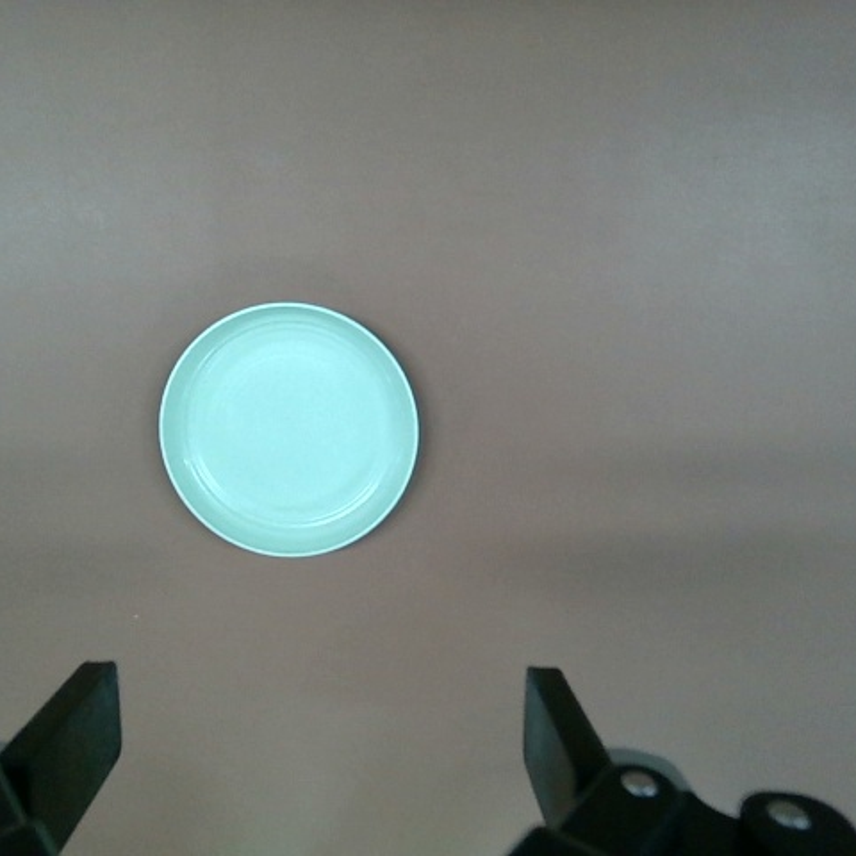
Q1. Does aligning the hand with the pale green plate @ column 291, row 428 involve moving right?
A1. No

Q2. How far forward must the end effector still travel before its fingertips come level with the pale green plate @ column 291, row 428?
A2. 39.0 centimeters

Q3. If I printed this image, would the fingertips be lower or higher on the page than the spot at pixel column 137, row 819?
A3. Higher

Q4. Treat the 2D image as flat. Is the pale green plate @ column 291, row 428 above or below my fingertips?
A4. Above

